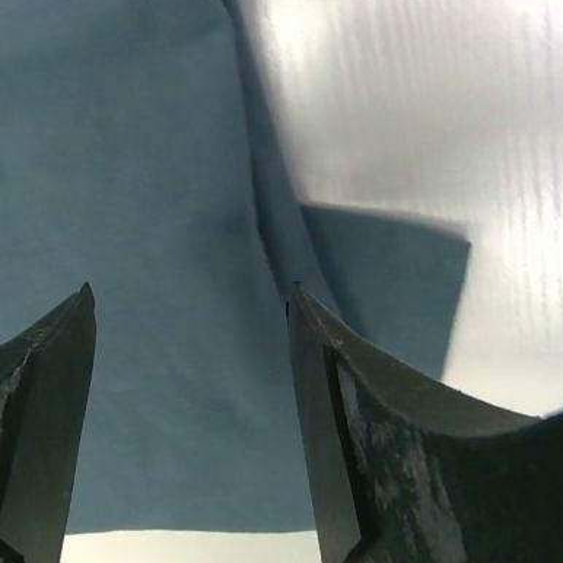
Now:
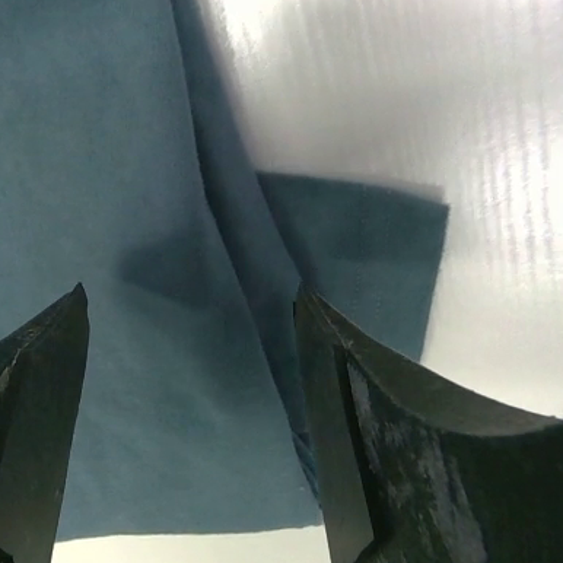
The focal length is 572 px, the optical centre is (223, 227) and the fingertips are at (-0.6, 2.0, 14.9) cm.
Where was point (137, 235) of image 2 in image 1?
[193, 256]
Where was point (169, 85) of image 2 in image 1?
[231, 130]
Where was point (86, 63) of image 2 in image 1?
[161, 107]
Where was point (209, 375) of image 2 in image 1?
[249, 383]
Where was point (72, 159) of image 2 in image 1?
[141, 186]
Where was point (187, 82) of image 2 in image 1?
[247, 128]
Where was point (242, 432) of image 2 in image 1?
[277, 435]
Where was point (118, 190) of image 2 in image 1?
[179, 217]
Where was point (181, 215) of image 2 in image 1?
[234, 240]
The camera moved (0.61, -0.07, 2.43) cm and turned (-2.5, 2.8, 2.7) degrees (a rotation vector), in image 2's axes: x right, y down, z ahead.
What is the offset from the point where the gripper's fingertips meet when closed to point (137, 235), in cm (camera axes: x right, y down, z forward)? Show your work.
In image 1: (193, 256)
Lens distortion: small
Without the rotation = (193, 256) rotated by (2.5, -2.8, -2.7) degrees = (166, 233)
Shift in x = 166 − 137 = 29 px
Pixels from centre = 166 − 223 = -57 px
Depth = (focal length × move right − pixels from centre × move ahead) / shift = (572 × 0.61 − (-57) × 2.43) / 29 = (348.92 − (-138.51)) / 29 = 487.43 / 29 = 16.8 cm
Right of the camera = (x − centre x) × depth / focal length = (137 − 223) × 16.8 / 572 = -2.5 cm
Down from the camera = (y − centre y) × depth / focal length = (235 − 227) × 16.8 / 572 = 0.2 cm
Offset = (right, down, depth) − fingertips = (-2.5, 0.2, 16.8) − (-0.6, 2.0, 14.9) = (-1.9, -1.8, 1.9) cm
Between the fingers? no
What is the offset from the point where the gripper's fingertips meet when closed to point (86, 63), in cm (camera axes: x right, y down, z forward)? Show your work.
In image 1: (161, 107)
Lens distortion: small
Without the rotation = (161, 107) rotated by (2.5, -2.8, -2.7) degrees = (125, 84)
Shift in x = 125 − 86 = 39 px
Pixels from centre = 125 − 223 = -98 px
Depth = (focal length × move right − pixels from centre × move ahead) / shift = (572 × 0.61 − (-98) × 2.43) / 39 = (348.92 − (-238.14)) / 39 = 587.06 / 39 = 15.1 cm
Right of the camera = (x − centre x) × depth / focal length = (86 − 223) × 15.1 / 572 = -3.6 cm
Down from the camera = (y − centre y) × depth / focal length = (63 − 227) × 15.1 / 572 = -4.3 cm
Offset = (right, down, depth) − fingertips = (-3.6, -4.3, 15.1) − (-0.6, 2.0, 14.9) = (-3.0, -6.3, 0.2) cm
Between the fingers? no
